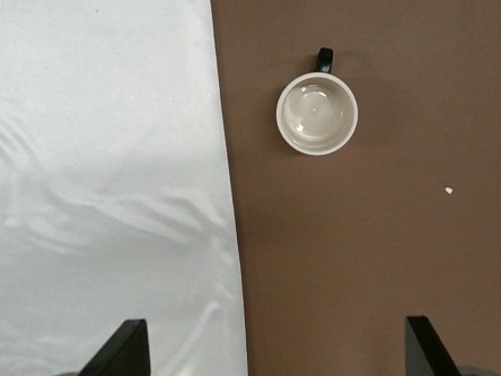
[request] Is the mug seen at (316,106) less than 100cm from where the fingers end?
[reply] Yes
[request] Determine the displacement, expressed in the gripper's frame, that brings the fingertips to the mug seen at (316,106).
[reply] Right by 2.7cm, up by 8.9cm, forward by 43.4cm
